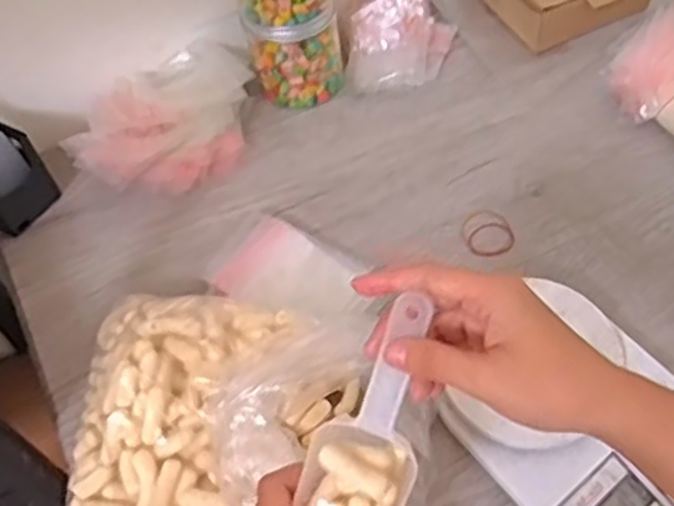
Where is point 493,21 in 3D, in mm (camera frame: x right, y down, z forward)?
(181, -267, 861)

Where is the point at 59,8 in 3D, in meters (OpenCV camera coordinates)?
(-0.250, -0.224, 0.725)

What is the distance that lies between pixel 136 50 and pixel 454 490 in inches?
20.14

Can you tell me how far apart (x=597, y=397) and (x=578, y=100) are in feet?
1.558

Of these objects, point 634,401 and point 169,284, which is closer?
point 634,401

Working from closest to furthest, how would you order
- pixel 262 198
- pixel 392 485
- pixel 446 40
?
pixel 392 485 < pixel 262 198 < pixel 446 40

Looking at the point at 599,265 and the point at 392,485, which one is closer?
the point at 392,485

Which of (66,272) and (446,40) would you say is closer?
(66,272)

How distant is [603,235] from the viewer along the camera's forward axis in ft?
2.208

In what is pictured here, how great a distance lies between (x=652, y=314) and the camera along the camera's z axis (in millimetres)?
623

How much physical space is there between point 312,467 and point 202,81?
45.8 centimetres

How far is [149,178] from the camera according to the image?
2.431 ft

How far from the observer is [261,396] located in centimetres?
48.8

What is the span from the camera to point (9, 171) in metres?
0.716

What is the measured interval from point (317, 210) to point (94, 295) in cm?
20.3

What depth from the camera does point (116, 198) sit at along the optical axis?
74.5cm

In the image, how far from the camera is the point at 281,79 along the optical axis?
2.552 feet

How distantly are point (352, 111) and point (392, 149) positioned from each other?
0.074 m

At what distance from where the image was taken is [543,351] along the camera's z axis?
356mm

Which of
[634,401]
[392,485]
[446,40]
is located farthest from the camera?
[446,40]

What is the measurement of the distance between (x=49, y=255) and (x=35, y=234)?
0.033 m

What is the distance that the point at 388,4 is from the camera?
0.801 meters

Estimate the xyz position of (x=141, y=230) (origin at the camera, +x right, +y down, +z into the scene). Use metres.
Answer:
(-0.174, -0.022, 0.725)
